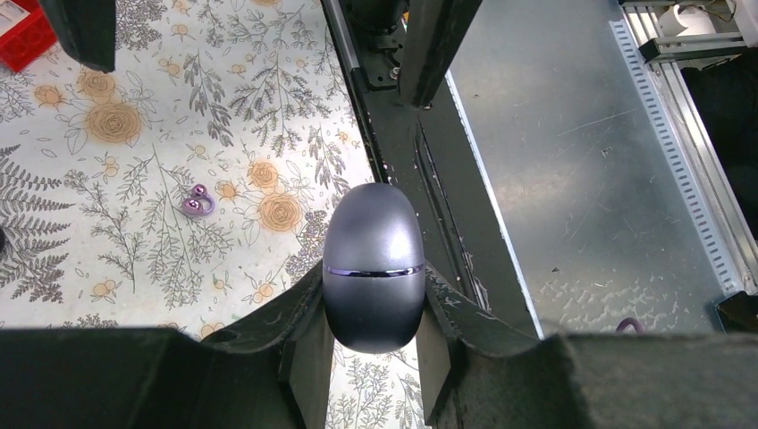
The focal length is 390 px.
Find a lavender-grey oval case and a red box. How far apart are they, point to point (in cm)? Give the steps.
Lavender-grey oval case: pixel (374, 277), depth: about 9.2 cm
Red box: pixel (29, 37), depth: about 33.1 cm
Gap across the image: about 34.8 cm
Depth gap = 33.1 - 9.2 = 23.9 cm
Total distance = sqrt(gap across the image^2 + depth gap^2) = sqrt(34.8^2 + 23.9^2) = 42.2 cm
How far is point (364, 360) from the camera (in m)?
0.379
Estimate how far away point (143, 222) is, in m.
0.344
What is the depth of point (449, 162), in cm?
45.9
